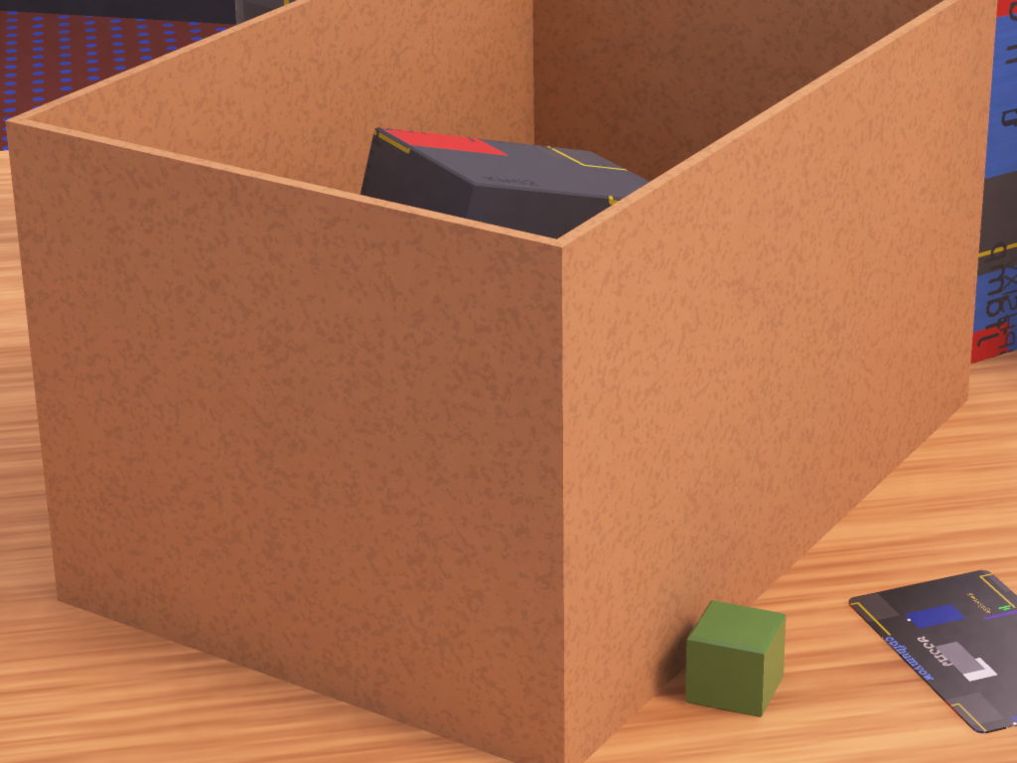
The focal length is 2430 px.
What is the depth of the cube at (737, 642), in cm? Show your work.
Physical size ≈ 3.3 cm
Edges: (725, 709), (744, 606)
Size in the image = √((744 - 725)² + (709 - 606)²) = 105 px
Distance = focal length · physical size / size in the image = 2430 · 3.3 / 105 = 76.4 cm
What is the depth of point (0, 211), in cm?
114.2
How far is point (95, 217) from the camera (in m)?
0.737
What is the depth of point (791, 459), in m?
0.808
